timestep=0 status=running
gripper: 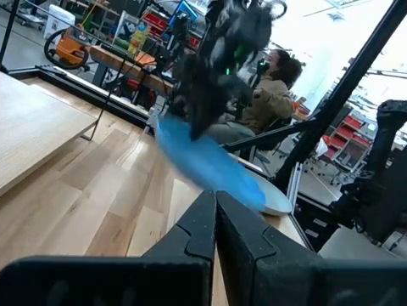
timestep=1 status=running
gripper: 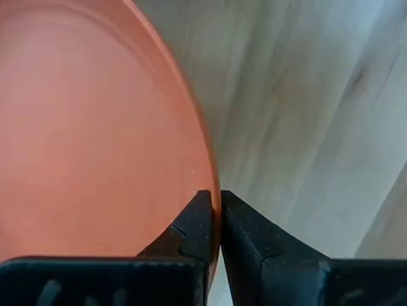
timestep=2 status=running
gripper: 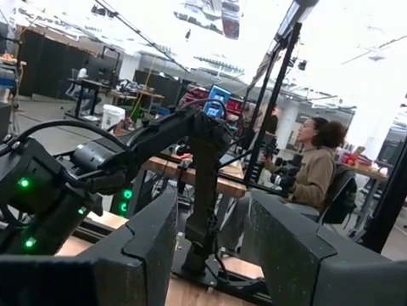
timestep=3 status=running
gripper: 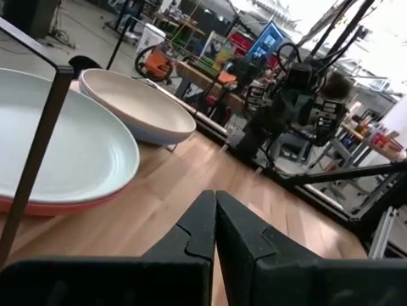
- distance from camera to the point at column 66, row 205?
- 20.3 centimeters
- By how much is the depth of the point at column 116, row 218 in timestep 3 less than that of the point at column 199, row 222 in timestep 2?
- 31.8 centimeters
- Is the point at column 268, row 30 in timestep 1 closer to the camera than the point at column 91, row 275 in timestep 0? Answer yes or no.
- No
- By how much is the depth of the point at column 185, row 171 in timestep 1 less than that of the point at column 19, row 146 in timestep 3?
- 14.3 centimeters
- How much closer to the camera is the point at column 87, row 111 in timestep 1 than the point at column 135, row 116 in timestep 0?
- 63.5 centimeters
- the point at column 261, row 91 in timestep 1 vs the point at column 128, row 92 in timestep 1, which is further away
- The point at column 261, row 91 in timestep 1
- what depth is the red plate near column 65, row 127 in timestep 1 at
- 13.2 centimeters
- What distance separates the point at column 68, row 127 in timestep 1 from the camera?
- 13.1 centimeters
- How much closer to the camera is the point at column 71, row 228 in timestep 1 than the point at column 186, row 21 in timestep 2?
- 497.6 centimeters
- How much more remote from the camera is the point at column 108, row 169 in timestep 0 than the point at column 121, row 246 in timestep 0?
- 14.6 centimeters
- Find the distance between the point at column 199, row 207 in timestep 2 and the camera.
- 62.5 centimeters
